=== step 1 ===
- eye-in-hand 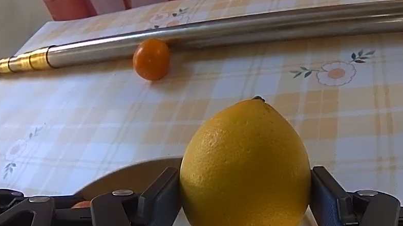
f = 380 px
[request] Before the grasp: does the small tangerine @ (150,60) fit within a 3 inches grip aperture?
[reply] Yes
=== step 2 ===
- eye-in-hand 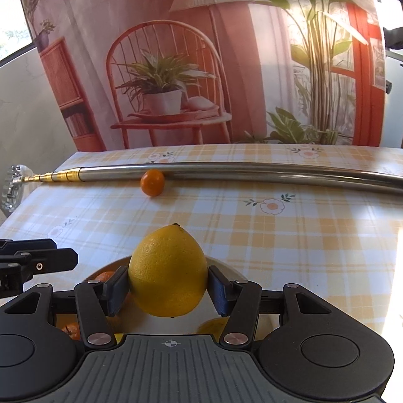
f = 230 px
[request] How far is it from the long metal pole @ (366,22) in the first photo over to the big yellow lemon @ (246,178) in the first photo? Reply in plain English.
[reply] 9.0 inches
